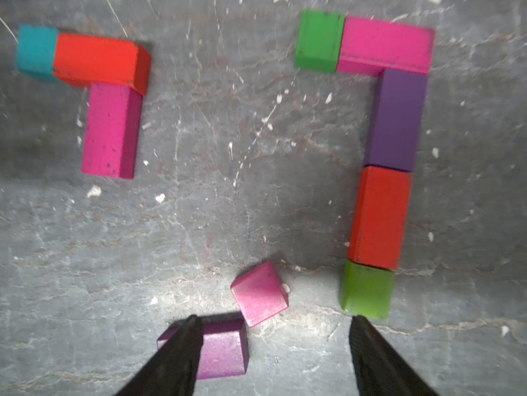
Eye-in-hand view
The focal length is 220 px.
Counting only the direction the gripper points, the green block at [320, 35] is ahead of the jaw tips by 112 mm.
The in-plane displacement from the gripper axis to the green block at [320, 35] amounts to 26 mm right and 112 mm up.
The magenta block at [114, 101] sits 152 mm from the camera.
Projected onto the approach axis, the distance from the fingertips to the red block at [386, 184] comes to 71 mm.
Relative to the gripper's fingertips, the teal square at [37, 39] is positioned 171 mm left, 112 mm up and 121 mm forward.
